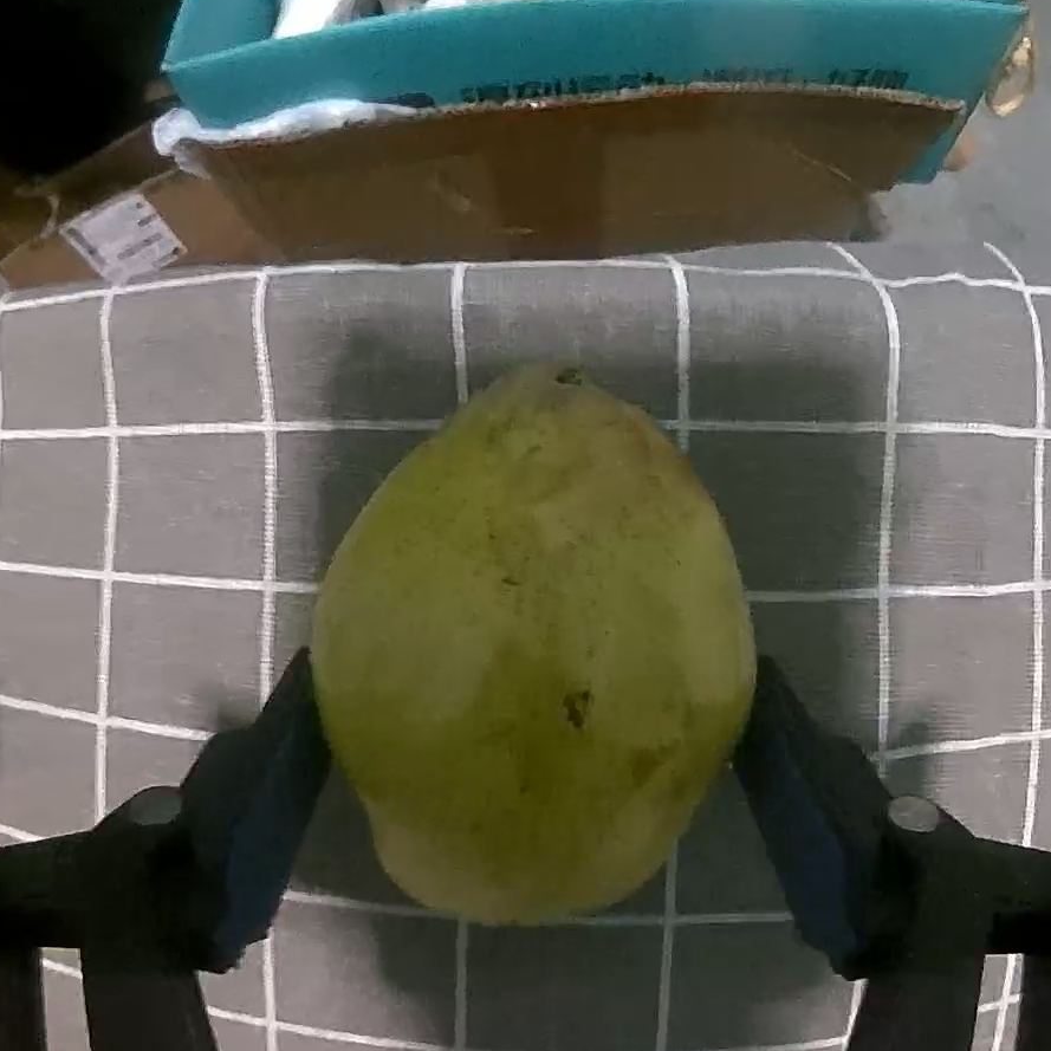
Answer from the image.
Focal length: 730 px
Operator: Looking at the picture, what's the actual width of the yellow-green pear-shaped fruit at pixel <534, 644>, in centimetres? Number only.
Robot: 5.8
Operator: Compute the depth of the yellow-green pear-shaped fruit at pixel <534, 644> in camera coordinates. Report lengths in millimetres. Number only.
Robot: 76
